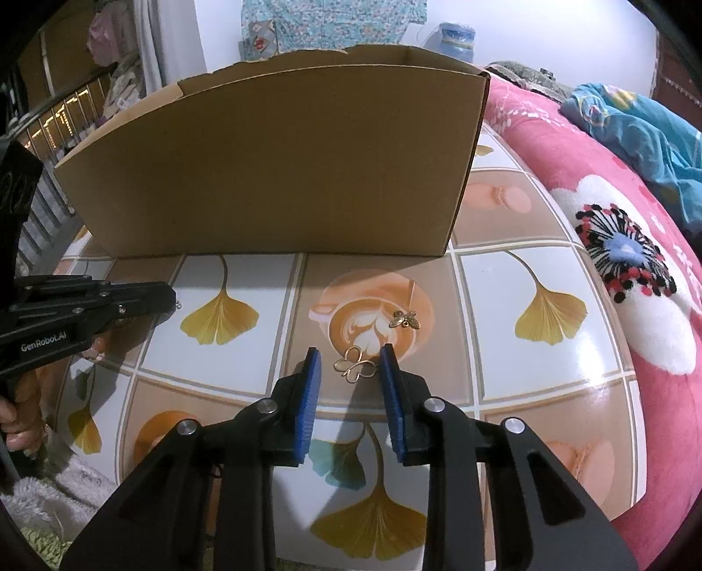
Give the depth of the point at <349, 295> relative to the camera. -> ~0.152 meters
please estimate depth for the point at <557, 164> -> ~0.213 meters
Could you estimate how far the point at <460, 266> is from the camera? -> ~0.157 meters
the depth at the point at <178, 125>? -> ~0.091 meters
The point at <420, 179> and the point at <558, 247>: which is further from the camera? -> The point at <558, 247>
Could you estimate how far the point at <274, 426> is from the camera? -> ~0.073 meters
